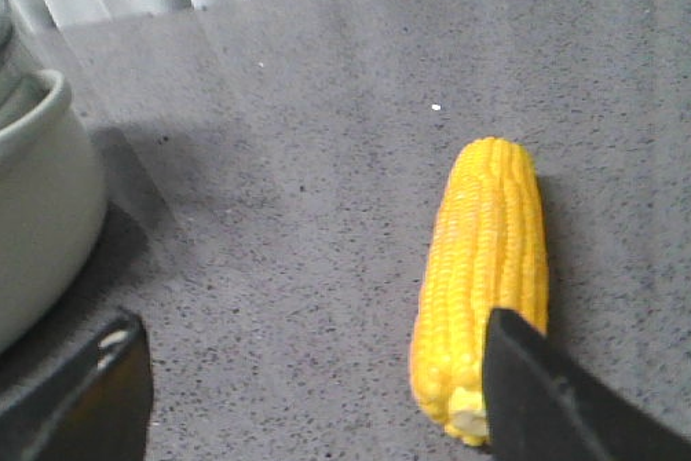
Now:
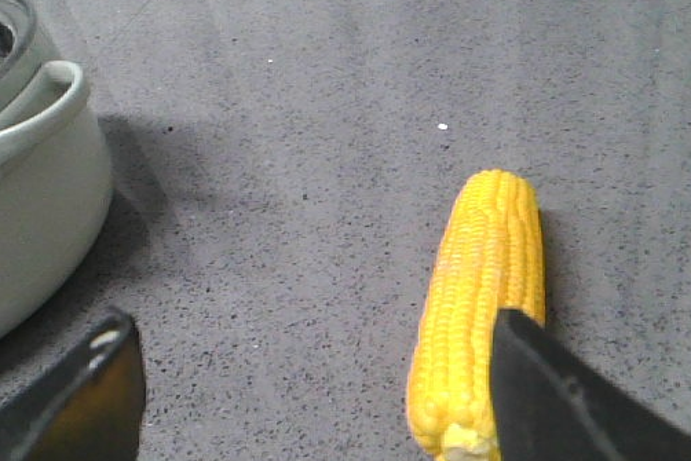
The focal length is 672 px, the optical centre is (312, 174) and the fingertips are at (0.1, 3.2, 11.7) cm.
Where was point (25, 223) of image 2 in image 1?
[17, 234]
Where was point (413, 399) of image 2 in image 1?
[416, 367]
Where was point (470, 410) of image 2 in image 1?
[473, 371]
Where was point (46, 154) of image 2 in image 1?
[34, 164]
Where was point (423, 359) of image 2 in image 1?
[423, 326]
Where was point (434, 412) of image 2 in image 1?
[437, 377]
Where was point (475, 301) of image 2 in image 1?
[473, 264]
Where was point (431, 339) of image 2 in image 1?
[431, 305]
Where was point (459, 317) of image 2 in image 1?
[457, 280]
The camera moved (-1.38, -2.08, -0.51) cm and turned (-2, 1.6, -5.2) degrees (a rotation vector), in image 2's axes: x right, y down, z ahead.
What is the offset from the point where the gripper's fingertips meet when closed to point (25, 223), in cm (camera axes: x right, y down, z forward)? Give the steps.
Same point in image 1: (17, 234)
Lens distortion: small
Corrected for the turn = (17, 234) rotated by (2, -1.6, 5.2) degrees = (-8, 183)
Parallax in y = 183 − 223 = -40 px
Pixels from centre = 183 − 174 = 9 px
Depth = (focal length × move down − pixels from centre × move ahead) / parallax = (672 × (-2.08) − 9 × (-0.51)) / (-40) = (-1397.76 − (-4.59)) / (-40) = -1393.17 / (-40) = 34.8 cm
Right of the camera ≈ -14.7 cm
Down from the camera ≈ 2.6 cm
From the fingertips = (right, down, depth) − fingertips = (-14.7, 2.6, 34.8) − (0.1, 3.2, 11.7) = (-14.8, -0.6, 23.1) cm
Between the fingers? no
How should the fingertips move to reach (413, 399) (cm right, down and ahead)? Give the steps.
Same point in image 1: (416, 367)
Lens distortion: small
Corrected for the turn = (416, 367) rotated by (2, -1.6, 5.2) degrees = (379, 349)
Parallax in y = 349 − 399 = -50 px
Pixels from centre = 349 − 174 = 175 px
Depth = (focal length × move down − pixels from centre × move ahead) / parallax = (672 × (-2.08) − 175 × (-0.51)) / (-50) = (-1397.76 − (-89.25)) / (-50) = -1308.51 / (-50) = 26.2 cm
Right of the camera = (x − centre x) × depth / focal length = (413 − 312) × 26.2 / 672 = 3.9 cm
Down from the camera = (y − centre y) × depth / focal length = (399 − 174) × 26.2 / 672 = 8.8 cm
From the fingertips = (right, down, depth) − fingertips = (3.9, 8.8, 26.2) − (0.1, 3.2, 11.7) = (3.8, 5.6, 14.5) cm
Between the fingers? no
